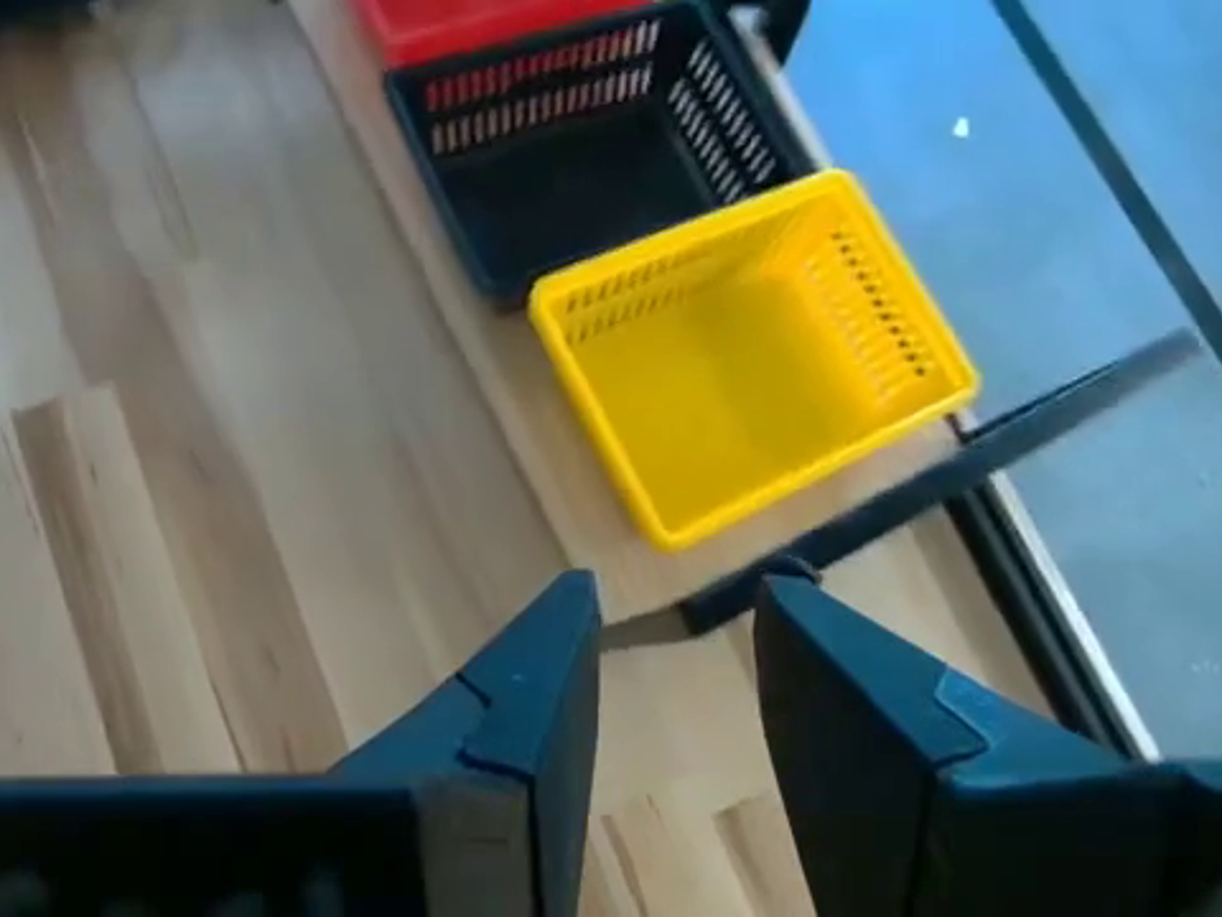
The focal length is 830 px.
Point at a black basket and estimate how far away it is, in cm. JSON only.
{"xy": [602, 128], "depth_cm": 45.1}
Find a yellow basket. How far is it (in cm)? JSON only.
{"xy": [754, 352], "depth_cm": 41.1}
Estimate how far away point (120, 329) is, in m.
0.397
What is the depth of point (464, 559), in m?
0.394
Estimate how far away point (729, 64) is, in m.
0.404
